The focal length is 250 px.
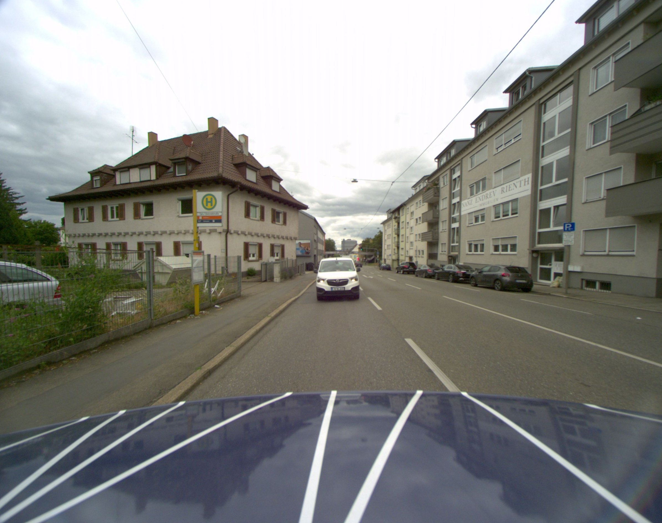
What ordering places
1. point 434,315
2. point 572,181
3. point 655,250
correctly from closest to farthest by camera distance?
point 434,315
point 655,250
point 572,181

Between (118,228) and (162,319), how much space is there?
60.8 feet

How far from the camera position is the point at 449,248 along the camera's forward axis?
2913 centimetres

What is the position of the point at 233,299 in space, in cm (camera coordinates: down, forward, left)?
(142, 953, 365)

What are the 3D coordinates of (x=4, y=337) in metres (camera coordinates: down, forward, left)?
(0.94, 3.20, 4.05)

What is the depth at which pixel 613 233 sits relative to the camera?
38.6ft

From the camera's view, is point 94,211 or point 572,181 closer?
point 572,181

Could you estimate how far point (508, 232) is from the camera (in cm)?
1911

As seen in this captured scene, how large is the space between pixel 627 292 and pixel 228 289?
17200mm

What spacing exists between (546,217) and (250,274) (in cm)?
2029

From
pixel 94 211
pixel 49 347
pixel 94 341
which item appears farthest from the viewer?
pixel 94 211

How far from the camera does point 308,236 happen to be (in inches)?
1707

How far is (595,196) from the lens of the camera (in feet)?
41.5

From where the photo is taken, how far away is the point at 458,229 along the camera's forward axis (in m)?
27.9

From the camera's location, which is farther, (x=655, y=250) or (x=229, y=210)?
(x=229, y=210)

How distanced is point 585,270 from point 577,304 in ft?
13.5

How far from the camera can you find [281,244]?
2241cm

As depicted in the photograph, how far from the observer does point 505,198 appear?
63.8 ft

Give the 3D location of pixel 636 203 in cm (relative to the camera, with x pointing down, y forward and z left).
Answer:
(-229, 995, -1221)

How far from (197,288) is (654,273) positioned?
17.1m

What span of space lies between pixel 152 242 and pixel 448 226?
29.1 metres

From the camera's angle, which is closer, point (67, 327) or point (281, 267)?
point (67, 327)

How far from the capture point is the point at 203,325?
21.0ft
